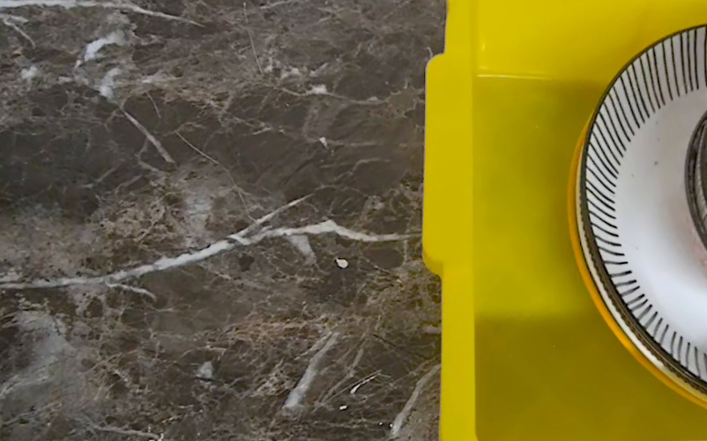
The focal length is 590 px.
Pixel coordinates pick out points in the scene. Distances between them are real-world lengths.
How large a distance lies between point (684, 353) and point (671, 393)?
0.045 m

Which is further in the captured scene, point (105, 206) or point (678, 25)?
point (105, 206)

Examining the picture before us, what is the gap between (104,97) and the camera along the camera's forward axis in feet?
1.302

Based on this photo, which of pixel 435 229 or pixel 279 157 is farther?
pixel 279 157

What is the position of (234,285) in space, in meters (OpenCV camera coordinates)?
(-0.057, 0.034, 0.338)

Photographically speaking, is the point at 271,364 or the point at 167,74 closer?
the point at 271,364

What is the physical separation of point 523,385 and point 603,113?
0.442ft

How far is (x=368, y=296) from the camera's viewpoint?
325 mm

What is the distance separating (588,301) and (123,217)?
0.252m

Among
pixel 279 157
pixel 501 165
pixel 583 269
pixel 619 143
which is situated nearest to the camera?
pixel 583 269

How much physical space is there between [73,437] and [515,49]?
0.961 ft

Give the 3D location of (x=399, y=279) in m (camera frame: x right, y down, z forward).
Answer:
(0.027, 0.031, 0.327)

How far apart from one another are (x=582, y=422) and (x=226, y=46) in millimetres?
293

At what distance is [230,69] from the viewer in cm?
39.6

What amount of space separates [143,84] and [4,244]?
10.7 centimetres

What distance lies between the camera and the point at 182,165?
0.372 m

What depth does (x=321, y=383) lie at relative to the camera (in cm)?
31.0

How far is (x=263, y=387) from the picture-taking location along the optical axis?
0.314 meters

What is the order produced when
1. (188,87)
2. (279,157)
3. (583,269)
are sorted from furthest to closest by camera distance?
(188,87) > (279,157) > (583,269)

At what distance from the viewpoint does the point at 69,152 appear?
384 mm

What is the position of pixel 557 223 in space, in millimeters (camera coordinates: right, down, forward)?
(115, 1, 321)

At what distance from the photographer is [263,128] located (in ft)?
1.234

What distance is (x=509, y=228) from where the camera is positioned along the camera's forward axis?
1.063 feet
